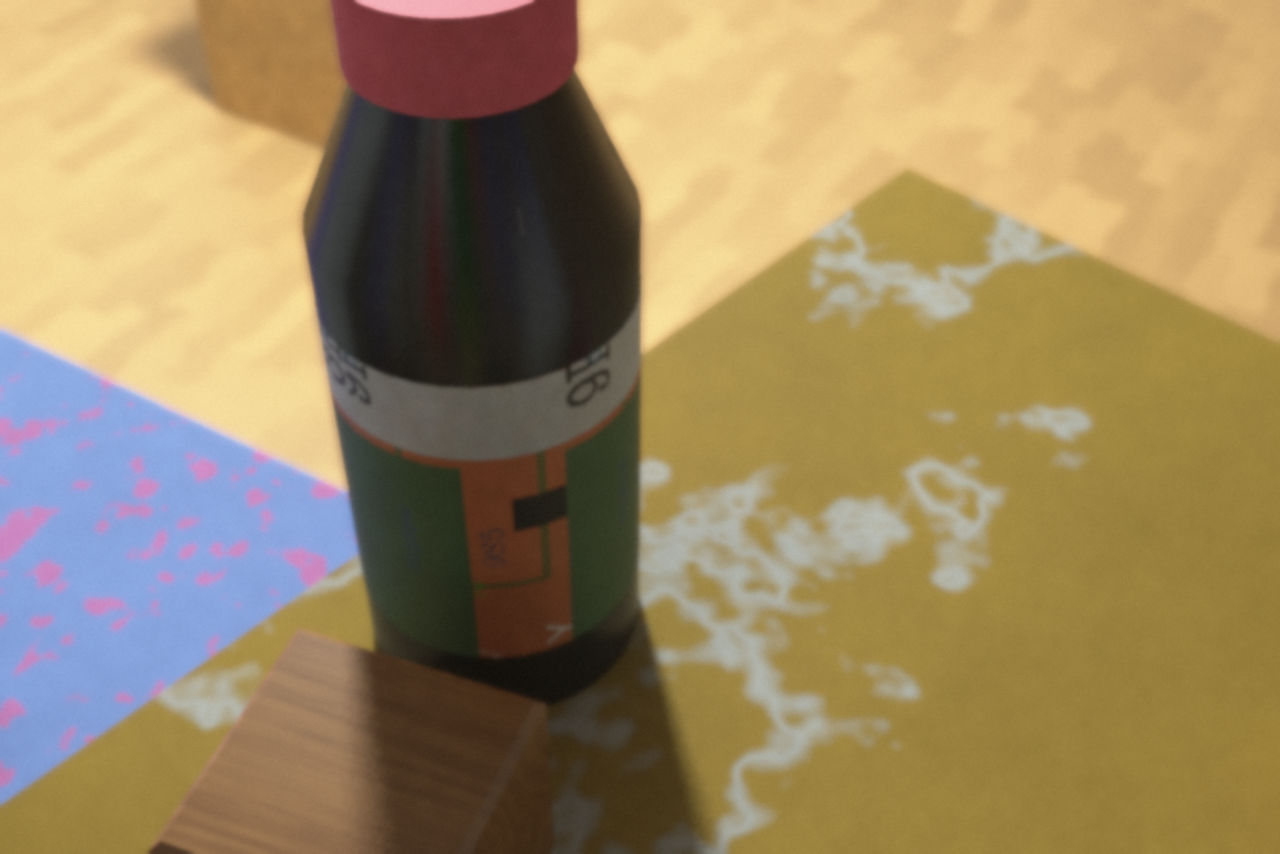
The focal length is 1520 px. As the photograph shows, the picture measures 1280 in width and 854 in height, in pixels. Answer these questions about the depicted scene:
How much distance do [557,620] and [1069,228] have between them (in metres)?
1.797

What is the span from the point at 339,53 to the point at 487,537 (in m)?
0.071

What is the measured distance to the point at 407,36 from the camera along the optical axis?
0.568 ft

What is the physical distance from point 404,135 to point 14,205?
193.6 cm

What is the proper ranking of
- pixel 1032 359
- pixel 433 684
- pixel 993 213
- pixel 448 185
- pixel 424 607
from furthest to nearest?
pixel 993 213 > pixel 1032 359 > pixel 424 607 > pixel 433 684 > pixel 448 185

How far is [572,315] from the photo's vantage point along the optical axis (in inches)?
7.72

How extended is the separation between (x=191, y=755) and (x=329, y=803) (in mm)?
59

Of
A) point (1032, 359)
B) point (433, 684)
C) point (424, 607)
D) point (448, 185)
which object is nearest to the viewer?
point (448, 185)

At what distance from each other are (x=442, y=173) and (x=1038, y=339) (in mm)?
171

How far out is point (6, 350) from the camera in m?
0.313

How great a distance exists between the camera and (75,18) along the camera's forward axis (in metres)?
2.295

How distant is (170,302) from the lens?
180.1 centimetres

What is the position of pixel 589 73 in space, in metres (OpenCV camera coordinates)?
(-0.073, -0.509, 2.188)

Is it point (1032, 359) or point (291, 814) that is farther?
point (1032, 359)

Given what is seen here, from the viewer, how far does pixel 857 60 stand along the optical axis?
7.282 feet

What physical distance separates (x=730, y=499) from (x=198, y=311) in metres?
1.605

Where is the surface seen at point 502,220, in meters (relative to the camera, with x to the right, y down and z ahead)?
(-0.017, -0.025, 0.187)

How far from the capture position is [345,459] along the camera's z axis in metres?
0.225

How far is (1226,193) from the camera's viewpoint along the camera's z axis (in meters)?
1.979

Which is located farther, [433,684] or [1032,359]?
[1032,359]

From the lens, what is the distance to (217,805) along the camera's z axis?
0.191 m

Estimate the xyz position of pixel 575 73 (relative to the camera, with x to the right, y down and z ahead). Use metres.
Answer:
(-0.008, -0.045, 0.194)
